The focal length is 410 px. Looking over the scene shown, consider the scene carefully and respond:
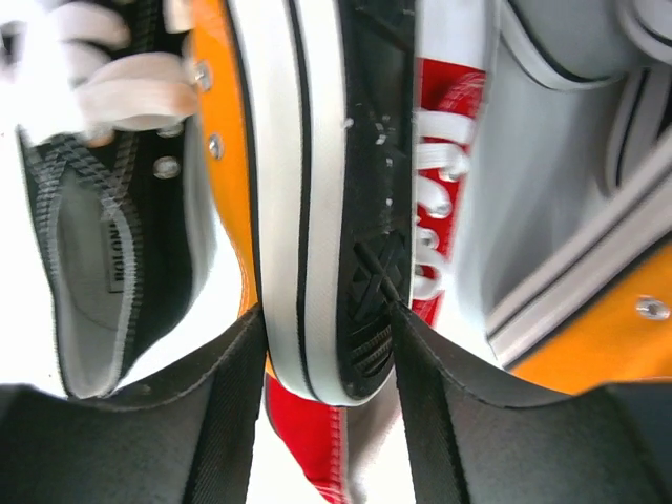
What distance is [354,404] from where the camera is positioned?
0.138 metres

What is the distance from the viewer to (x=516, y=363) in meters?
0.200

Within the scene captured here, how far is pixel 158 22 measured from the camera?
122 mm

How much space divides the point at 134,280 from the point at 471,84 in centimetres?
14.9

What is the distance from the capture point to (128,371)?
0.150 metres

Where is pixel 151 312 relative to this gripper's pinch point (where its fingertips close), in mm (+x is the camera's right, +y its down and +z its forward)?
(-67, 2, 6)

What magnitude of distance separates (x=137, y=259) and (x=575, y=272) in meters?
0.173

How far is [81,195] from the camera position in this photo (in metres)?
0.136

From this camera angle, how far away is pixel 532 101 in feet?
0.696

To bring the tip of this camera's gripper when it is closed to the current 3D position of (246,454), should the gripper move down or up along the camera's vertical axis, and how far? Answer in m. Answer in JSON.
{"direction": "down", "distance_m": 0.030}

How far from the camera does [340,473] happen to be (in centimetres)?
18.6

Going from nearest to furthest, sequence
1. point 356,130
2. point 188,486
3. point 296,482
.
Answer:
point 188,486 < point 356,130 < point 296,482

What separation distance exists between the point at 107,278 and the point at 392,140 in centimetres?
11.0

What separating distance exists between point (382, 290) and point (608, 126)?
0.175 metres

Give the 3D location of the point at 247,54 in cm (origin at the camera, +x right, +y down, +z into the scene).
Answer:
(-2.3, -5.4, 11.0)

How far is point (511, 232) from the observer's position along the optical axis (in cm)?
23.0

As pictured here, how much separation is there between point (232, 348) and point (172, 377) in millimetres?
19

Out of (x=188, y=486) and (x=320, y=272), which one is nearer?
(x=188, y=486)

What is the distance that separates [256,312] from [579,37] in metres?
0.174

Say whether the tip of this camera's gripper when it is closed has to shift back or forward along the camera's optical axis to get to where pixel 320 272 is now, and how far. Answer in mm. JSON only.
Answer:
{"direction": "back", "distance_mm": 27}

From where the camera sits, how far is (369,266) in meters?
0.131

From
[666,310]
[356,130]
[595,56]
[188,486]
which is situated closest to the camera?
[188,486]

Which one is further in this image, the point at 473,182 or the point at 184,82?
the point at 473,182

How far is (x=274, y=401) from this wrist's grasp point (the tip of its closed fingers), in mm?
73

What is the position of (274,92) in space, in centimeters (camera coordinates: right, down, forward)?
(-1.6, -4.4, 11.1)

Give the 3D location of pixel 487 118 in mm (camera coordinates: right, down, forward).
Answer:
(80, -70, 212)

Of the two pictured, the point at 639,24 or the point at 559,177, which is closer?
the point at 639,24
